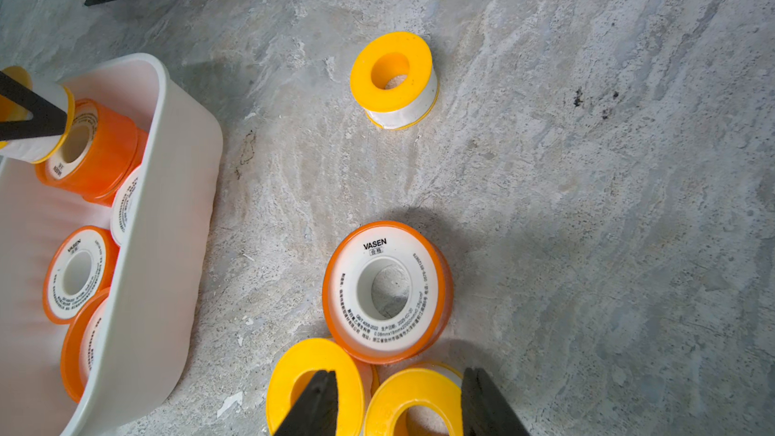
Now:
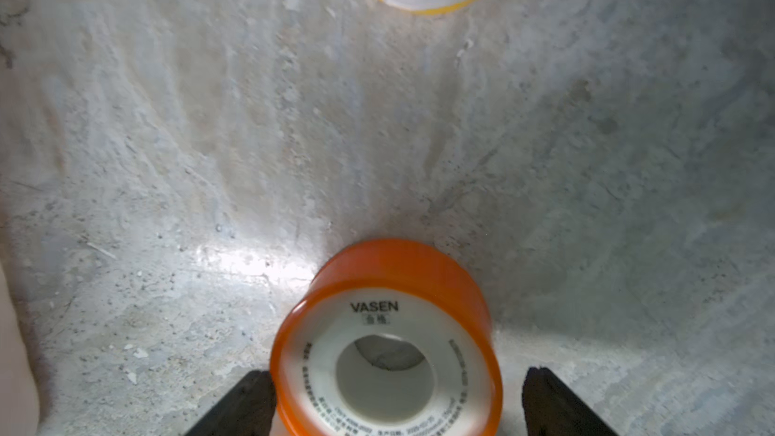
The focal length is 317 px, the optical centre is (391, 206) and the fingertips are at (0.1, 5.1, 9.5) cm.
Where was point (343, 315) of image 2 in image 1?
[360, 252]
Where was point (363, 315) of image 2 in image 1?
[370, 250]
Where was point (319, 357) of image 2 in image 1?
[348, 281]
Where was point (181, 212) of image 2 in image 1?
[290, 230]
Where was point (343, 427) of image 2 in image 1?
[361, 329]
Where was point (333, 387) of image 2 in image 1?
[355, 300]
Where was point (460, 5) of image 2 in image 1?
[413, 123]
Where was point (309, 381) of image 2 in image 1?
[342, 299]
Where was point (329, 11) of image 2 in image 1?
[362, 136]
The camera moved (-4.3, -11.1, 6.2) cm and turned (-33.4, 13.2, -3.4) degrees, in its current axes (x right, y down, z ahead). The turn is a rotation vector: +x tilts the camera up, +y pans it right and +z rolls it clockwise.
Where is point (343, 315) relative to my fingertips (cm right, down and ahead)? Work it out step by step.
Match in image 1: (360, 252)
Lens distortion: small
Corrected for the turn = (360, 252) rotated by (33.4, -13.2, 3.4) degrees = (277, 49)
Parallax in y = 49 − 315 = -266 px
Pixels from centre = 49 − 206 = -157 px
Depth = (focal length × move down − pixels from centre × move ahead) / parallax = (317 × (-11.1) − (-157) × 6.2) / (-266) = (-3518.7 − (-973.4)) / (-266) = -2545.3 / (-266) = 9.6 cm
Right of the camera ≈ -1.5 cm
Down from the camera ≈ 3.1 cm
From the fingertips = (right, down, depth) − fingertips = (-1.5, 3.1, 9.6) − (0.1, 5.1, 9.5) = (-1.6, -2.0, 0.1) cm
If I closed now, would that point be between the fingertips? maybe
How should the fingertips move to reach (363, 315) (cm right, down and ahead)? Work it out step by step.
Match in image 1: (370, 250)
Lens distortion: small
Corrected for the turn = (370, 250) rotated by (33.4, -13.2, 3.4) degrees = (289, 47)
Parallax in y = 47 − 315 = -268 px
Pixels from centre = 47 − 206 = -159 px
Depth = (focal length × move down − pixels from centre × move ahead) / parallax = (317 × (-11.1) − (-159) × 6.2) / (-268) = (-3518.7 − (-985.8)) / (-268) = -2532.9 / (-268) = 9.5 cm
Right of the camera ≈ -0.8 cm
Down from the camera ≈ 3.0 cm
From the fingertips = (right, down, depth) − fingertips = (-0.8, 3.0, 9.5) − (0.1, 5.1, 9.5) = (-0.9, -2.1, 0.0) cm
If I closed now, would that point be between the fingertips? no
